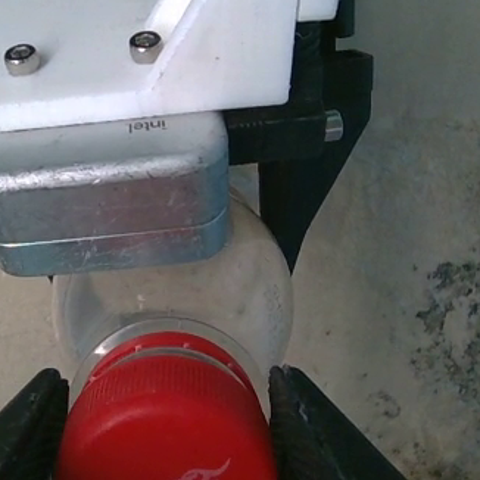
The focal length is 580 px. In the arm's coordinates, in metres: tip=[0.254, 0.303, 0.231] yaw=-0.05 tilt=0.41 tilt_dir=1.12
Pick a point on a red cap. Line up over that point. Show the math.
Red cap: at (167, 467)
Where the gripper would land: (168, 393)
Offset right in the image ≈ -0.004 m
Offset up in the image ≈ -0.001 m
Image right, in the arm's axes = (cos(yaw), sin(yaw)) = (cos(-0.05), sin(-0.05)) = (0.999, -0.050)
Image up, in the arm's axes = (-sin(yaw), cos(yaw)) = (0.050, 0.999)
Move = offset right × image right + offset up × image up = -0.004 × (0.999, -0.050) + (-0.001) × (0.050, 0.999) = (-0.004, -0.001) m
Goal = tip + move = (0.254, 0.303) + (-0.004, -0.001) = (0.250, 0.302) m
Length of the move = √((-0.004)² + (-0.001)²) = 0.004 m
Already lined up (within 0.02 m)? 0.004 < 0.02, so yes
